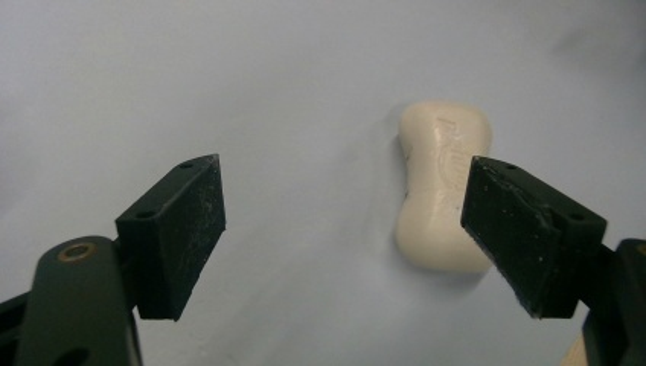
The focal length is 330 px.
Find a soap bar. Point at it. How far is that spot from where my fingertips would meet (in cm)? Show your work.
Where the fingertips would meet: at (337, 168), depth ~ 10.8 cm
Soap bar: at (445, 130), depth ~ 16.9 cm
Forward = object depth - fingertip depth = 16.9 - 10.8 = 6.1 cm
Right of the fingertips ~ 5.8 cm
Down from the fingertips ~ -2.2 cm
Total distance = sqrt(forward**2 + right**2 + down**2) = sqrt(6.1**2 + 5.8**2 + (-2.2)**2) = 8.7 cm
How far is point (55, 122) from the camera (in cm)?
19.6
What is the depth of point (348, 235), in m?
0.179
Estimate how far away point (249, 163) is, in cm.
19.2
